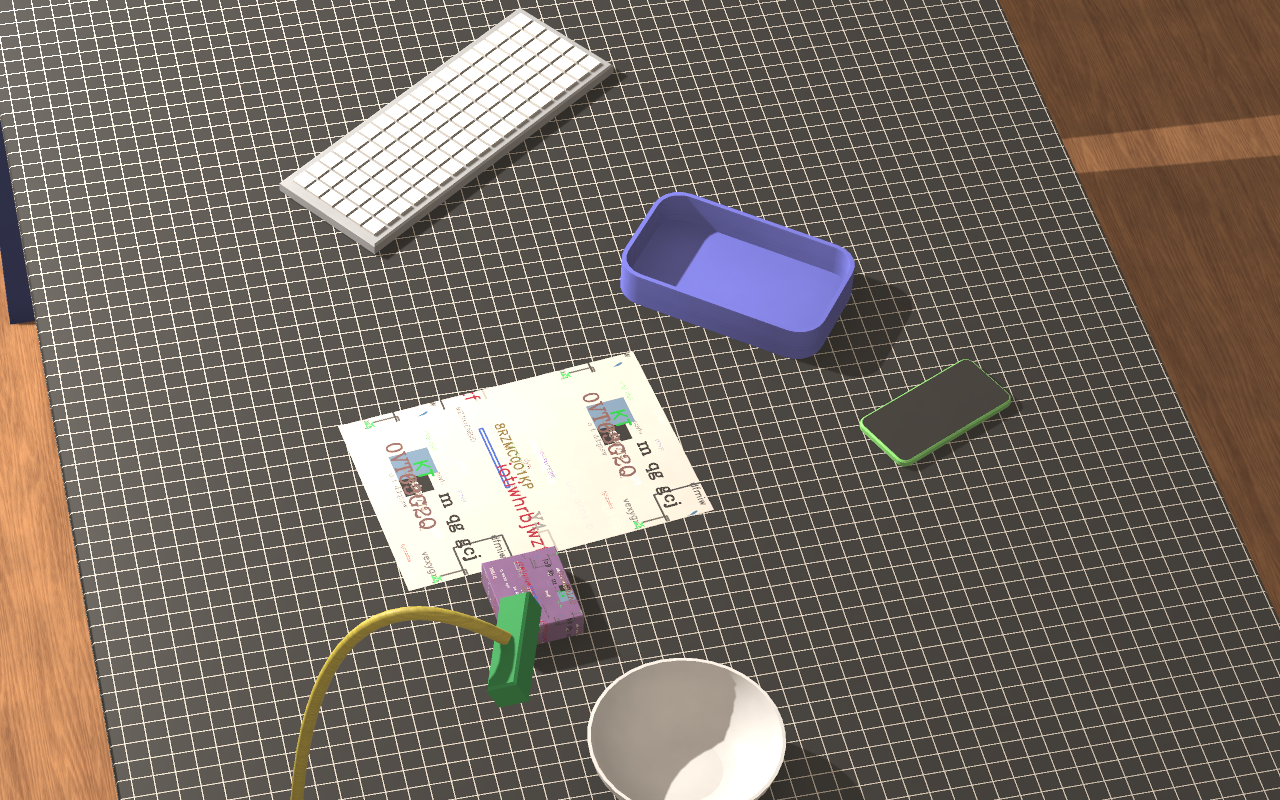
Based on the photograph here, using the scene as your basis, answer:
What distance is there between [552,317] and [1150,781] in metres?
0.754

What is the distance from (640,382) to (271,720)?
52.3 cm

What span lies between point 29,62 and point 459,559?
31.24 inches

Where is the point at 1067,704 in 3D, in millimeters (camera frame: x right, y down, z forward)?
(380, 271, 3158)

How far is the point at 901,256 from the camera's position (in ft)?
11.553

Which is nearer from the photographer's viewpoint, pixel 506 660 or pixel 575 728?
pixel 506 660

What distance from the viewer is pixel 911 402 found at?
338.0 centimetres

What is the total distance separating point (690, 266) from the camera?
3495mm

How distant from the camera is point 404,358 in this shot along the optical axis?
340.1 centimetres

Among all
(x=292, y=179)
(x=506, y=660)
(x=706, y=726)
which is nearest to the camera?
(x=506, y=660)

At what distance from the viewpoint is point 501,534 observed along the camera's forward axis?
326.0 cm

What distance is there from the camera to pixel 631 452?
131.24 inches

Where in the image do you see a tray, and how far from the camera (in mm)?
(737, 275), 3490 mm

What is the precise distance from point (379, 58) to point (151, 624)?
2.524 feet

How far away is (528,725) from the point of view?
311.6 cm

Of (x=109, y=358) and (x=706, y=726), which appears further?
(x=109, y=358)

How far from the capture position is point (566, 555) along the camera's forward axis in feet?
10.653

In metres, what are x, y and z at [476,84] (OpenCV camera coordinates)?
(-0.167, -0.323, 3.638)
